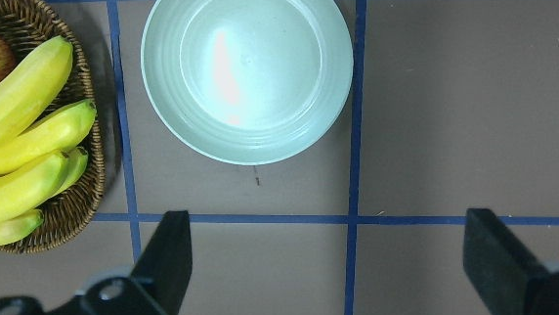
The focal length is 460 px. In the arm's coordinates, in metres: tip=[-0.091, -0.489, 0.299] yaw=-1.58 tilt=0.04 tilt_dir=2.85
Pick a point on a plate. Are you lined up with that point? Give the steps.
Plate: at (247, 60)
Going straight down, the gripper lands at: (316, 73)
Error right in the image ≈ -0.066 m
Error up in the image ≈ 0.014 m
Image right, in the arm's axes = (cos(yaw), sin(yaw)) = (cos(-1.58), sin(-1.58)) = (-0.009, -1.000)
Image up, in the arm's axes = (-sin(yaw), cos(yaw)) = (1.000, -0.009)
Move = error right * image right + error up * image up = -0.066 * (-0.009, -1.000) + 0.014 * (1.000, -0.009) = (0.015, 0.066) m
New position = tip + move = (-0.091, -0.489) + (0.015, 0.066) = (-0.076, -0.423) m
Distance to move = sqrt(0.015^2 + 0.066^2) = 0.068 m
Lined up (within 0.02 m)? 0.068 >= 0.02, so no
